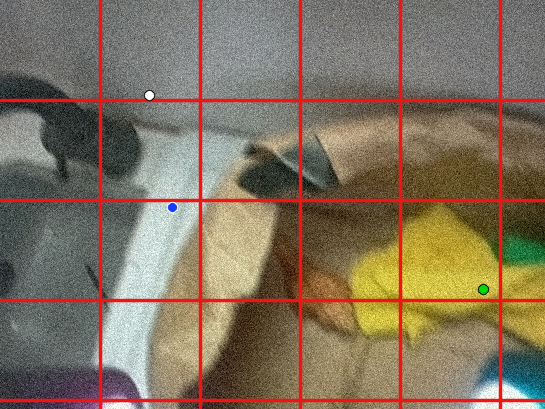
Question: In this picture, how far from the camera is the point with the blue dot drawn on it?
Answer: 306 millimetres

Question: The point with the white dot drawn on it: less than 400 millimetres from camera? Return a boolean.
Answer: True

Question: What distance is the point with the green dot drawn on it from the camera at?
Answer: 218 millimetres

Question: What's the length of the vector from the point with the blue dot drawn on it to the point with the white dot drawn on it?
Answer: 78 millimetres

